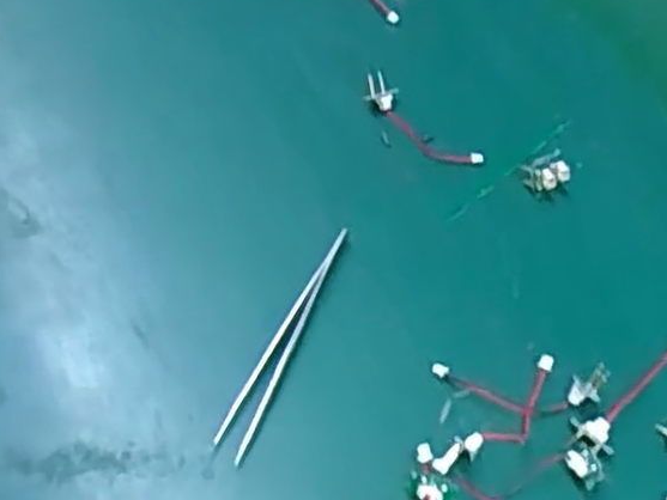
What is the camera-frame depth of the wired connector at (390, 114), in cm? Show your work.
Opposite edges: (365, 77), (480, 167)
Real span parallel to the image plane ≈ 6.4 cm
Span in the image = √((480 − 365)² + (167 − 77)²) = 146 px
Focal length ≈ 870 px
Depth = focal length × real span ÷ span in the image = 870 × 6.4 ÷ 146 = 38.1 cm
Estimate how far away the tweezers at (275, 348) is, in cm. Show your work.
Opposite edges: (348, 230), (234, 457)
Real span parallel to the image plane ≈ 9.4 cm
Span in the image = √((348 − 234)² + (457 − 230)²) = 254 px
Depth = focal length × real span ÷ span in the image = 870 × 9.4 ÷ 254 = 32.2 cm
